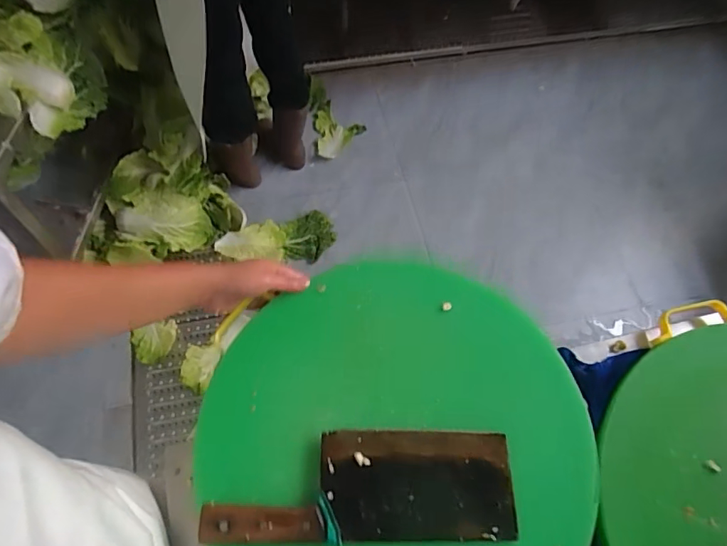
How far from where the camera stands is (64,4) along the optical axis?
119.0cm

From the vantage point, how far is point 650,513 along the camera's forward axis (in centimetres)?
51.2

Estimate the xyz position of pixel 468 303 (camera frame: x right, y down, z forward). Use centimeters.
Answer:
(12.5, 3.7, 58.5)

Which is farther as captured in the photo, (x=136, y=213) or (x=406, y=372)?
(x=136, y=213)

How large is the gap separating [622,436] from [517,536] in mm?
171

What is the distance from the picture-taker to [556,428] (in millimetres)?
502

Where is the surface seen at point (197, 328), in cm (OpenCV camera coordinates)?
(-50.4, 16.9, 147.7)

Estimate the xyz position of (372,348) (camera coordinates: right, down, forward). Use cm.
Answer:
(1.0, 8.6, 55.8)

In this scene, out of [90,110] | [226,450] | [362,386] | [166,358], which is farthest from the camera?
[166,358]

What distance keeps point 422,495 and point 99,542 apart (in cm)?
29.1

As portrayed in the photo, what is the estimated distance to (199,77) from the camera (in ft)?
4.551

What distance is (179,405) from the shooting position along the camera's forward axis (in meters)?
1.372

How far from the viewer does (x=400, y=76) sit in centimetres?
202.3

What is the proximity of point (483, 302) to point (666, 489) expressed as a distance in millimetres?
273

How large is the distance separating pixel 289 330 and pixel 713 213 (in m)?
1.677

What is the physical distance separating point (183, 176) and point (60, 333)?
1235mm

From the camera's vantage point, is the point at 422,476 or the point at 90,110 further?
the point at 90,110

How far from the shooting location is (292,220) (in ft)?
5.501

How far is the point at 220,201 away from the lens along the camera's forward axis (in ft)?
5.266

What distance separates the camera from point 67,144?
146.8 cm

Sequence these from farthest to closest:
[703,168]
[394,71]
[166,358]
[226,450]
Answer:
1. [394,71]
2. [703,168]
3. [166,358]
4. [226,450]

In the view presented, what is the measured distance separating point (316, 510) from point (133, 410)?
1085 millimetres

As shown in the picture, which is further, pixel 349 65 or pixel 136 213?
pixel 349 65
